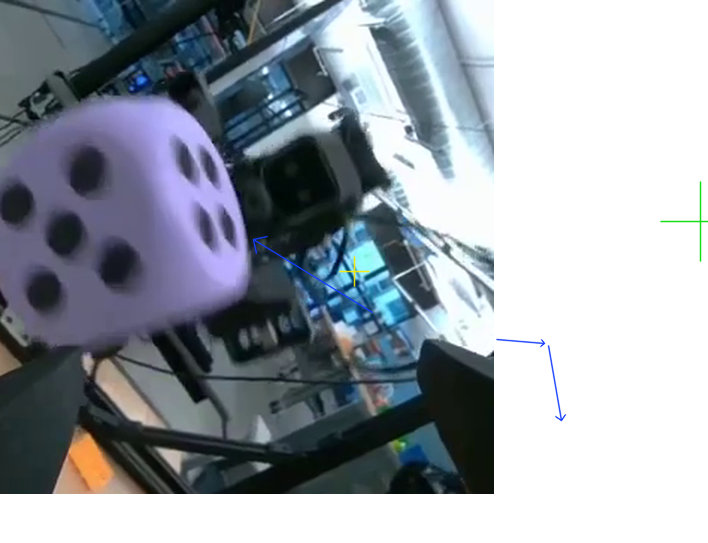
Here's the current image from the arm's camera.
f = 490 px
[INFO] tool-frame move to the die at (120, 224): 4 cm left, 2 cm up, 6 cm forward
